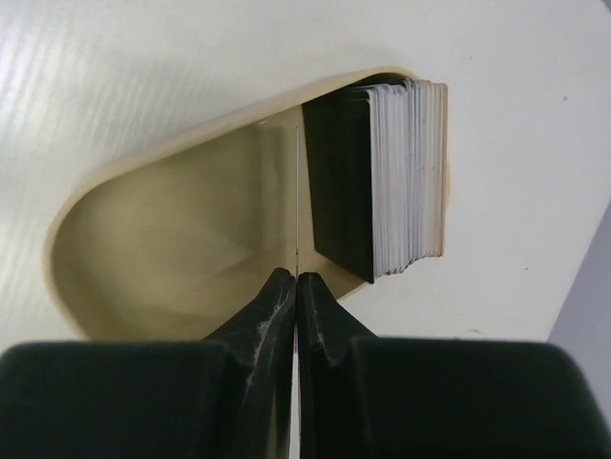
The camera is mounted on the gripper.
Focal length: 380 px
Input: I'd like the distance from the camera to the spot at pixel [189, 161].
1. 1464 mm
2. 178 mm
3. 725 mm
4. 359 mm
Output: 2.
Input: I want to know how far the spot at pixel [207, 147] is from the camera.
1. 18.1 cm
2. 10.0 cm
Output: 1.
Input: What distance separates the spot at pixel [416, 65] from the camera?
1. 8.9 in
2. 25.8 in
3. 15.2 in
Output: 1.
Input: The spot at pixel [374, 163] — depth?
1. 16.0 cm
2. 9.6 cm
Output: 1.
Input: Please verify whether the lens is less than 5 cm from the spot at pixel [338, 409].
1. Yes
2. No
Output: 1.
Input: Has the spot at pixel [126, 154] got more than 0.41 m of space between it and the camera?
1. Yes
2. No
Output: 2.
